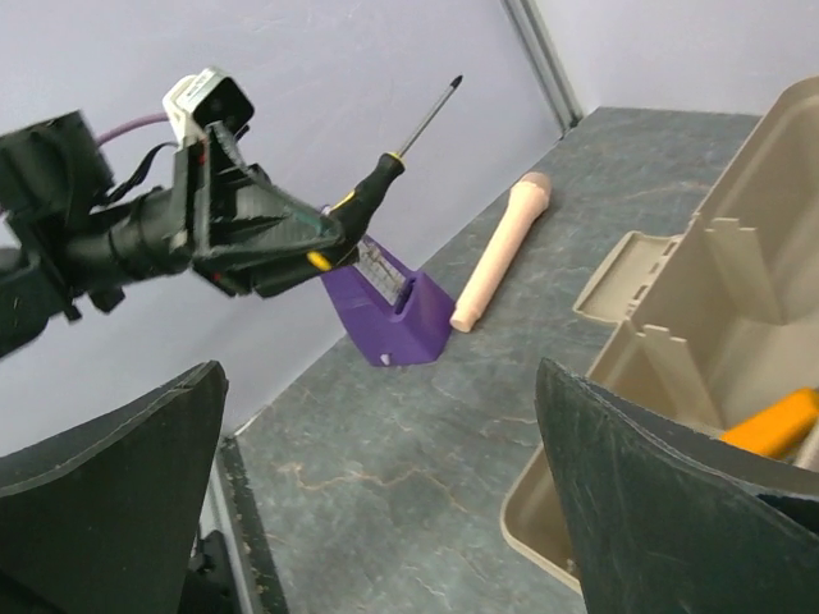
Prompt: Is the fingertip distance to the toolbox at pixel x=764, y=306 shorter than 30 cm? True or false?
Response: false

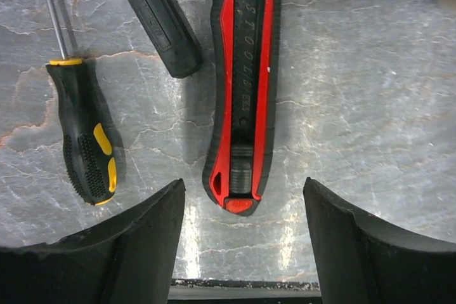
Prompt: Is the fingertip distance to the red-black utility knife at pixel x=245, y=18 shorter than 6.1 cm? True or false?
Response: false

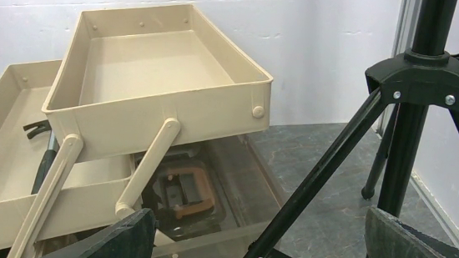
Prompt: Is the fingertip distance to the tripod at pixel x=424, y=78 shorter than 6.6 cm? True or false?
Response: false

